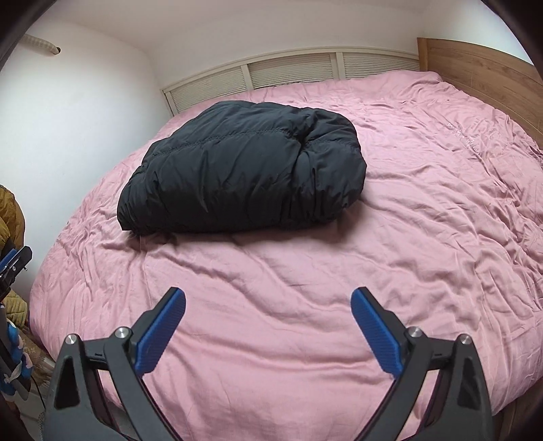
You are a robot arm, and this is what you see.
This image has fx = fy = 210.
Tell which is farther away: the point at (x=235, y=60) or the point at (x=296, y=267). point at (x=235, y=60)
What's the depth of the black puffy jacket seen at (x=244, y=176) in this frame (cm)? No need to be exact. 31
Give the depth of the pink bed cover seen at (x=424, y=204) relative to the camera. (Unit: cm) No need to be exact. 31
